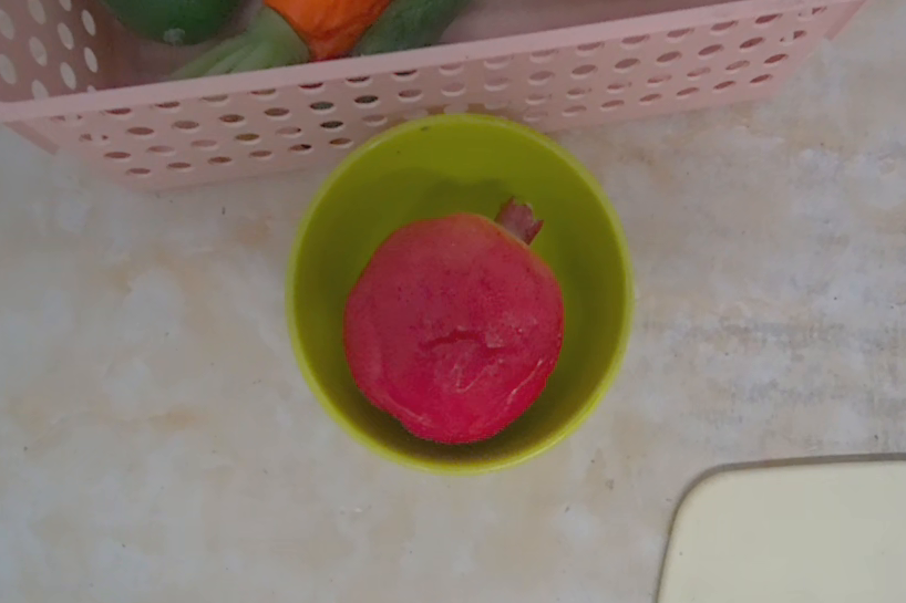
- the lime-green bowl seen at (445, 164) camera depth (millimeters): 259
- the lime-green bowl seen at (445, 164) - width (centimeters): 11
